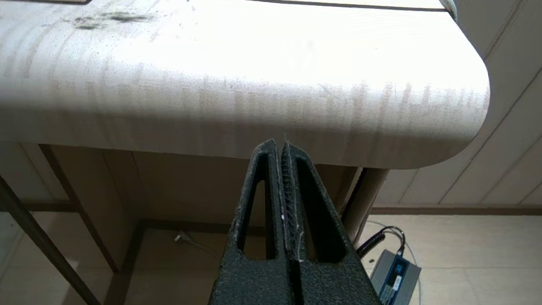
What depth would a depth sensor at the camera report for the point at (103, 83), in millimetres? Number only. 232
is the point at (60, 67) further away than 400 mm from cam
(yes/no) no
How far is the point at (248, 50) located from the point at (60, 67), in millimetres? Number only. 131
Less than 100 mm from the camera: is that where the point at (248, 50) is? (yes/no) no
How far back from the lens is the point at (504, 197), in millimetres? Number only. 969
